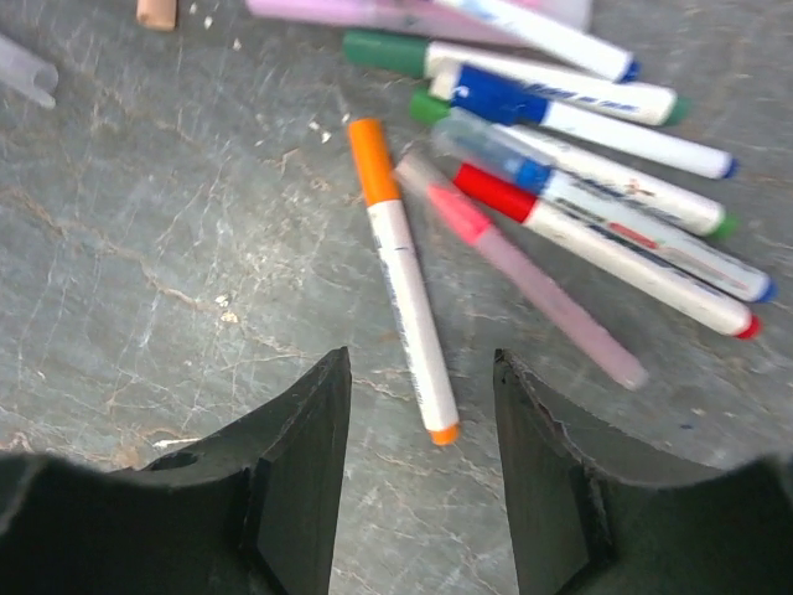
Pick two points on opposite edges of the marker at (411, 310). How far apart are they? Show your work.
Physical size ~ 12.2 cm
Opposite edges: (361, 120), (447, 444)
Apparent size = sqrt((447 - 361)**2 + (444 - 120)**2) = 335 px
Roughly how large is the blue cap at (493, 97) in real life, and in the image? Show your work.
Physical size ~ 3.2 cm
Opposite edges: (456, 85), (544, 115)
Apparent size = sqrt((544 - 456)**2 + (115 - 85)**2) = 93 px
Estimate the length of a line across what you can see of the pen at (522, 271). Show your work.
Physical size ~ 12.4 cm
Opposite edges: (402, 161), (643, 383)
Apparent size = sqrt((643 - 402)**2 + (383 - 161)**2) = 328 px
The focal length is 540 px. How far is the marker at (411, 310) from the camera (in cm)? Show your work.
Distance = focal length * physical size / apparent size = 540 * 12.2 / 335 = 19.7 cm
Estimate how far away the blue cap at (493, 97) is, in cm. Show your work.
Distance = focal length * physical size / apparent size = 540 * 3.2 / 93 = 18.6 cm
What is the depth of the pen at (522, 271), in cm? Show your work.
Distance = focal length * physical size / apparent size = 540 * 12.4 / 328 = 20.4 cm
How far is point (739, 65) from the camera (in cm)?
19.2
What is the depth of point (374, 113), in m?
0.199
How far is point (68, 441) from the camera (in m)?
0.217
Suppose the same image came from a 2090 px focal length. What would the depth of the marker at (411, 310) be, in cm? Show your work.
Distance = focal length * physical size / apparent size = 2090 * 12.2 / 335 = 76.1 cm
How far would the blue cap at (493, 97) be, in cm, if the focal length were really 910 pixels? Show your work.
Distance = focal length * physical size / apparent size = 910 * 3.2 / 93 = 31.3 cm
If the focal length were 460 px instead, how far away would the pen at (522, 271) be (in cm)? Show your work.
Distance = focal length * physical size / apparent size = 460 * 12.4 / 328 = 17.4 cm
